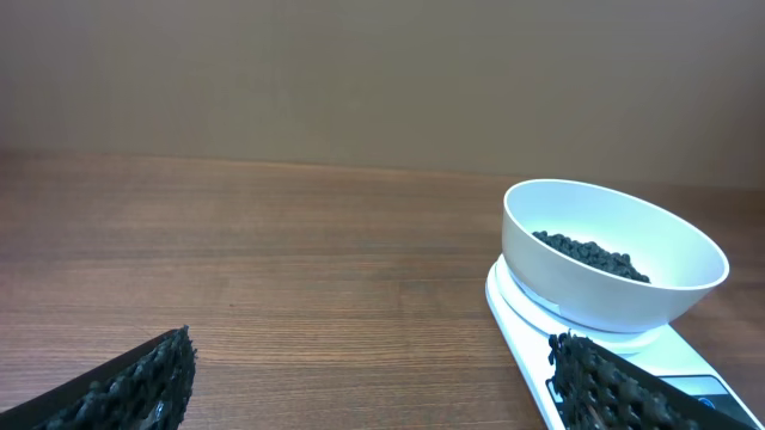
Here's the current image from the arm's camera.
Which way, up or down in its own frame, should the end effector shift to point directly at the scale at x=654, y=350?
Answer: Down.
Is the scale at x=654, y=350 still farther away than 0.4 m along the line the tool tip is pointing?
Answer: No.
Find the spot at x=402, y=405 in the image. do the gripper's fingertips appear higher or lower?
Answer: Higher.
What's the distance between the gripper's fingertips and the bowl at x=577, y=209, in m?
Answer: ~0.359 m.
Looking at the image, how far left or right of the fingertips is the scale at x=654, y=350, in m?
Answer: Right by 0.216 m.
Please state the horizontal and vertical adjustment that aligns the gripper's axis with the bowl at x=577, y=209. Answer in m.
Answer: Right by 0.197 m, down by 0.095 m.
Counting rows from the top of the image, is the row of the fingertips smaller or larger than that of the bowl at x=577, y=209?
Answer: Larger.
